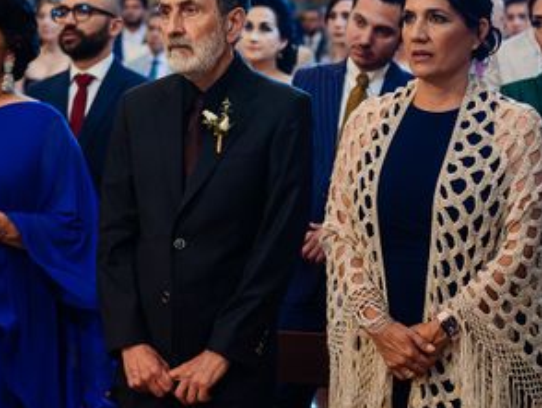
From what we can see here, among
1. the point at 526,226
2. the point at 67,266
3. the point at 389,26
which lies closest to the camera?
the point at 526,226

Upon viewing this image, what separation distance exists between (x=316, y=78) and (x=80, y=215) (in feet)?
4.78

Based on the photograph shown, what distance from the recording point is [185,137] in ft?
13.3

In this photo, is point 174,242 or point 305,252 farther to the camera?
point 305,252

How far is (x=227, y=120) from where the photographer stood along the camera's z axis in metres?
3.99

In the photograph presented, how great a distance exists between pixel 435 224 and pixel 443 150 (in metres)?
0.17

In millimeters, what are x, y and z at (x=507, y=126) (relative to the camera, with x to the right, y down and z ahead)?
(508, -166, 3702)

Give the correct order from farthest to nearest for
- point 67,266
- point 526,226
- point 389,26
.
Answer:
point 389,26 → point 67,266 → point 526,226

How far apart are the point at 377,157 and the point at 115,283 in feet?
2.27

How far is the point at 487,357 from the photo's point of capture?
12.0 ft

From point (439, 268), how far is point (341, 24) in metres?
4.42

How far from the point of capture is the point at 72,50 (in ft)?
19.0

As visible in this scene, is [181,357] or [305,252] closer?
[181,357]

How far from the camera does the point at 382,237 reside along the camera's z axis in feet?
12.3

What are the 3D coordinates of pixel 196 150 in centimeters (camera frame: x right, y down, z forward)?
(-17, -12, 403)

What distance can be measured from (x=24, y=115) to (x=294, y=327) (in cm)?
143

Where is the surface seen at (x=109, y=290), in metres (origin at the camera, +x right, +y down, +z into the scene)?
(-0.37, 0.20, 4.00)

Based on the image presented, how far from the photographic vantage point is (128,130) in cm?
409

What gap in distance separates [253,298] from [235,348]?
4.7 inches

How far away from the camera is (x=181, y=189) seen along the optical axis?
3982 mm

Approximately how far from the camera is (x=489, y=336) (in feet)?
11.9

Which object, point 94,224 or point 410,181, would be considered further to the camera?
point 94,224

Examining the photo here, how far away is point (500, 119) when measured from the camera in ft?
12.2
